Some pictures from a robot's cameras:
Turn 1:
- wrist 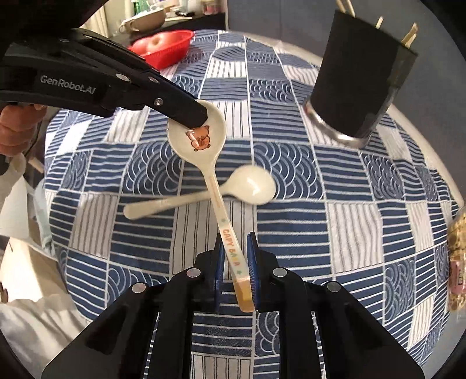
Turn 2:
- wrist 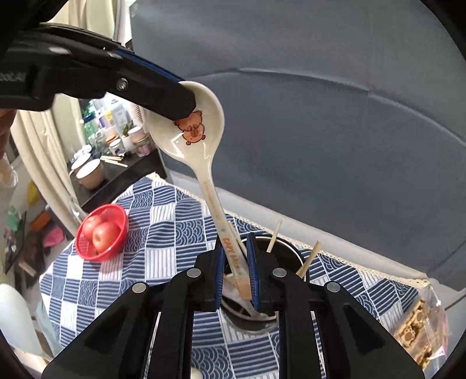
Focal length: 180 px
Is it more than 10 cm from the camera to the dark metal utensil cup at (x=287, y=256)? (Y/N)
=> Y
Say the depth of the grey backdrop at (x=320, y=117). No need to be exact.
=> 23 cm
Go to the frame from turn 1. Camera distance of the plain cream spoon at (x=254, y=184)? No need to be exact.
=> 17 cm
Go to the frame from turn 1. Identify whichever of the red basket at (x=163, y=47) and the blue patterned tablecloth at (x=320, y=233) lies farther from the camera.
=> The red basket
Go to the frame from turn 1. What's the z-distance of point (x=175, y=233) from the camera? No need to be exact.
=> 16 cm
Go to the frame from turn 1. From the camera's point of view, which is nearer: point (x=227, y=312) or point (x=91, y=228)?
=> Point (x=227, y=312)
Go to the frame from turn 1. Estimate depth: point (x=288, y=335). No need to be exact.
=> 4 cm
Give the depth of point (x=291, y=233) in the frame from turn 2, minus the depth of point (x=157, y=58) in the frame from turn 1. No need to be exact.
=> 15 cm
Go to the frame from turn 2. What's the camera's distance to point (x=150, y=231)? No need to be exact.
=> 41 cm
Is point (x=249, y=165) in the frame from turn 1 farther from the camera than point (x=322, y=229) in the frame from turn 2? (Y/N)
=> N
